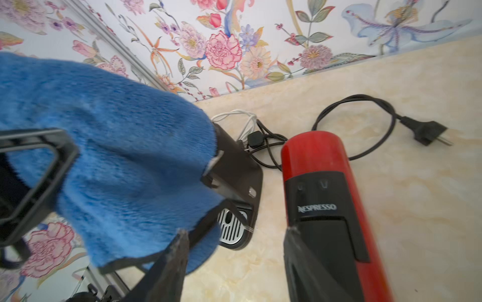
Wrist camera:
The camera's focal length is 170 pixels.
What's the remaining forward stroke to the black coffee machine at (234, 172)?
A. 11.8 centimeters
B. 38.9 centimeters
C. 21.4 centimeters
C
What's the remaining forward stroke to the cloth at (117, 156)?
2.3 centimeters
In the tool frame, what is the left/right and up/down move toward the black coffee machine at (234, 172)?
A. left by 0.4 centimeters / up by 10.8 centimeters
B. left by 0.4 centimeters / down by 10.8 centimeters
B
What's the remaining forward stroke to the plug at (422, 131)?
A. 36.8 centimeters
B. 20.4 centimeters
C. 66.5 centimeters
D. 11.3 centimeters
B
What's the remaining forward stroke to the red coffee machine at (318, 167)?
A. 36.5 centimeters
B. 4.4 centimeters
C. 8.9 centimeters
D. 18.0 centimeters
C
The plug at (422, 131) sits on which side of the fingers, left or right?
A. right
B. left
A
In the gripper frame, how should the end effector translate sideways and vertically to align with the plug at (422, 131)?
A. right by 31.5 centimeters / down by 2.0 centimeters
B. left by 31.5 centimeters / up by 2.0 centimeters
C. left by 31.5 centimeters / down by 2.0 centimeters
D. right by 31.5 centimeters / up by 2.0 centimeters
A
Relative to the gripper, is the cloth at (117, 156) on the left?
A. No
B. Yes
B
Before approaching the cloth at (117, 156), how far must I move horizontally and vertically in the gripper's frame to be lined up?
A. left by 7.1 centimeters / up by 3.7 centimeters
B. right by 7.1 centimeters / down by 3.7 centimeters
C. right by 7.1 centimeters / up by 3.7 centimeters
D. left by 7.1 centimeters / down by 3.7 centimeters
A
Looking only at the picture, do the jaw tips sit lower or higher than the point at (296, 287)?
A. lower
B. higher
B
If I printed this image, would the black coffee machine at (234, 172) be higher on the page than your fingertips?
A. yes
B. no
A
